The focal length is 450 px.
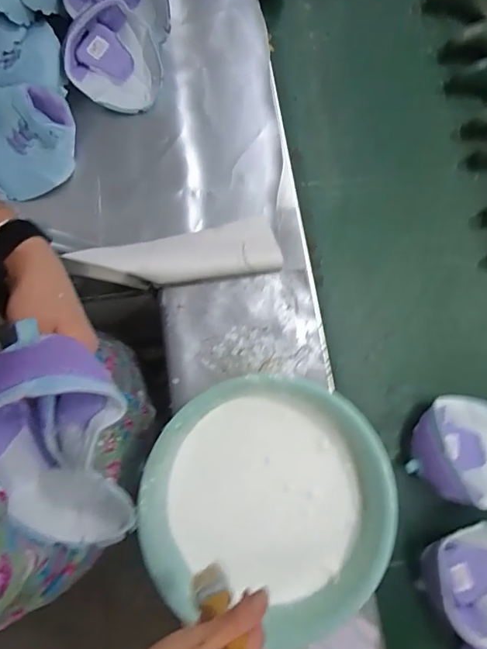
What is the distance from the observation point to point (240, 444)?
0.640 m

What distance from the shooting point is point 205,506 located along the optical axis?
633 mm

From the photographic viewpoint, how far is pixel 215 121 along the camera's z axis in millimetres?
777

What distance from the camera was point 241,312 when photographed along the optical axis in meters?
0.720

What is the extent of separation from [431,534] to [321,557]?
0.629 feet

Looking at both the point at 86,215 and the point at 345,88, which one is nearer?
the point at 86,215

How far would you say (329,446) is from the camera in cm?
62.4

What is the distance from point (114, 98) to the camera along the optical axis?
29.15 inches

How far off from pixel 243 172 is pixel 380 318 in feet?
1.098

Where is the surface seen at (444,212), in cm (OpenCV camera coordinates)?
(35.4, -20.0, 77.2)

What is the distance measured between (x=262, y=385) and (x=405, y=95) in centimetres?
60.2

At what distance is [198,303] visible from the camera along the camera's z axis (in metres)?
0.728

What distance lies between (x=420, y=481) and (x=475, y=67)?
69.6cm

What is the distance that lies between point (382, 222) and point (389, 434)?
350 mm

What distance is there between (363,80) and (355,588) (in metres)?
0.816

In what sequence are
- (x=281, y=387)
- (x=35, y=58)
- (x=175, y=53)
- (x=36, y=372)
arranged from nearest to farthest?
(x=36, y=372) < (x=281, y=387) < (x=35, y=58) < (x=175, y=53)

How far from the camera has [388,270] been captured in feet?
2.471

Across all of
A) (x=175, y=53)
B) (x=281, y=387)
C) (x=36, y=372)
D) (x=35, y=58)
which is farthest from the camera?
(x=175, y=53)

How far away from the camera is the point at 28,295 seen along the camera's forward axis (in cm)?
35.9

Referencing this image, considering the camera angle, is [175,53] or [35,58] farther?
[175,53]

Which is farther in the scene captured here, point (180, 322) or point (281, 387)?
point (180, 322)

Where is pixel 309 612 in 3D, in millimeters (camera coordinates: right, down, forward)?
(84, 356, 593)

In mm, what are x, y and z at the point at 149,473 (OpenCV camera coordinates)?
(-114, 179, 574)
